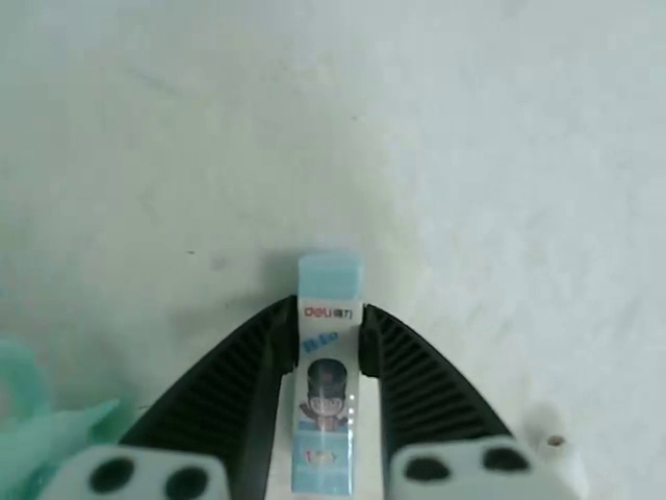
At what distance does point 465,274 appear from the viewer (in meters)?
0.148

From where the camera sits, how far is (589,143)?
144 millimetres

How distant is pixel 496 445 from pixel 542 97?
4.16 inches

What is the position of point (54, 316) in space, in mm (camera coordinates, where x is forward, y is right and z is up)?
(144, -88, -20)

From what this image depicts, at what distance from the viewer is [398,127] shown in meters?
0.142

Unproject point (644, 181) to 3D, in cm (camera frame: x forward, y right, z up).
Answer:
(14.6, 9.4, 2.1)

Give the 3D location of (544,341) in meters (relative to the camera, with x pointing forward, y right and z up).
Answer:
(0.151, 0.065, -0.029)

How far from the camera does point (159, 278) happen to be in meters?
0.145

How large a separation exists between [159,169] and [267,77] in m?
0.042

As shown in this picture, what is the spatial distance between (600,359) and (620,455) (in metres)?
0.033

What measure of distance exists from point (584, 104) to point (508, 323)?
7.1cm

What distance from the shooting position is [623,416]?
0.154 metres

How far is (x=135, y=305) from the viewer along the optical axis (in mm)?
145

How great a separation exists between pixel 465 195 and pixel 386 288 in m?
0.038

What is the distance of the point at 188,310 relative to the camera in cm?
14.6

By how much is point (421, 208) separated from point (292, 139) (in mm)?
45

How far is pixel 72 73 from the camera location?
0.449 feet

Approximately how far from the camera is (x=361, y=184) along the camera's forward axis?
0.143 metres
